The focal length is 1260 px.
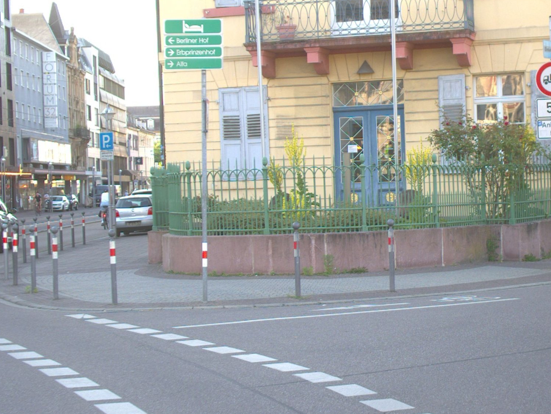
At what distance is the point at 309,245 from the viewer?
1981cm

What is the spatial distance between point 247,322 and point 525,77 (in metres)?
18.9

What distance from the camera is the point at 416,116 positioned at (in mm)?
26374

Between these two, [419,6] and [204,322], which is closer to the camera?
[204,322]

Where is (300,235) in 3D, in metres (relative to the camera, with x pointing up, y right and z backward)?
(-0.44, 0.40, -19.86)

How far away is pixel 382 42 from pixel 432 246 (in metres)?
6.84

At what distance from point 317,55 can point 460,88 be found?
320 cm

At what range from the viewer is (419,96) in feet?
86.4

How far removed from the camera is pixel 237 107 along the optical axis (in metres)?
27.6

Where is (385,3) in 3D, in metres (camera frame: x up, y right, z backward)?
(4.54, 2.49, -28.24)

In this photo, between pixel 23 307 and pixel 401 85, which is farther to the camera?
pixel 401 85

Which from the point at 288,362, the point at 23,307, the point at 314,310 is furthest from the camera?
the point at 23,307

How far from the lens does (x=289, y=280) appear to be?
18.8 meters

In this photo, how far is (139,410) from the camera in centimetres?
847

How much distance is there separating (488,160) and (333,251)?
4.07 metres

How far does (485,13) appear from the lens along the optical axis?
2576 cm

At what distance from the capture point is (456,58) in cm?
2606

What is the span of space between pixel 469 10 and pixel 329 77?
3.29 metres

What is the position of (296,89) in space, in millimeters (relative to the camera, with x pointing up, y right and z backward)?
(2536, 464, -27218)

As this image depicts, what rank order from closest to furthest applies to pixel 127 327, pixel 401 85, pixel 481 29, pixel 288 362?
pixel 288 362, pixel 127 327, pixel 481 29, pixel 401 85

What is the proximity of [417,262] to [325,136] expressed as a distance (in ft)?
23.9

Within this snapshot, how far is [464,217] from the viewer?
21439 millimetres

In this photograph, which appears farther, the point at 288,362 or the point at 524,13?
the point at 524,13
